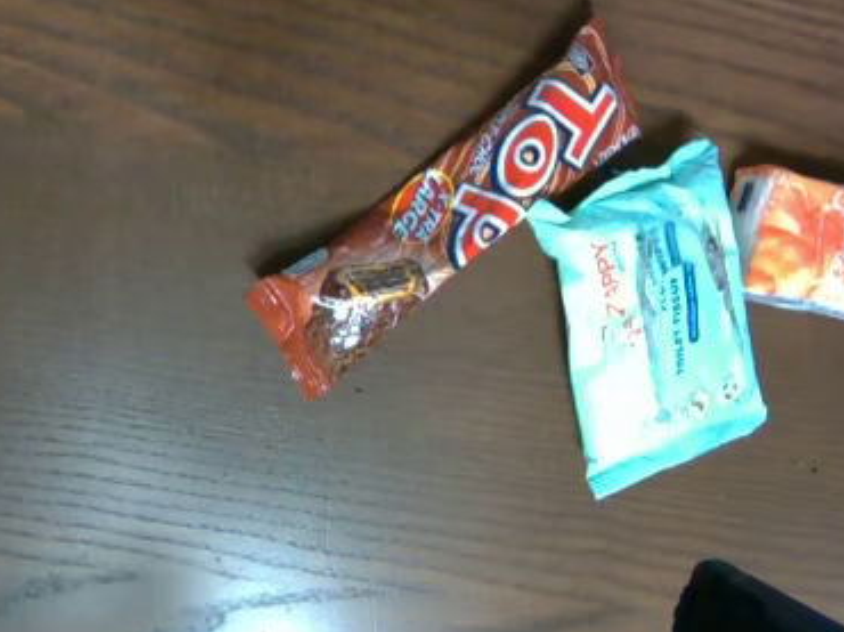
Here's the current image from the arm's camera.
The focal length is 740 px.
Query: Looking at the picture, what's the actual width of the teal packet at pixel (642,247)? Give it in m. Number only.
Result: 0.069
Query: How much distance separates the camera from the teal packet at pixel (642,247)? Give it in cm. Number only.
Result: 27.9
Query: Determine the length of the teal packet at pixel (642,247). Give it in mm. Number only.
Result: 119
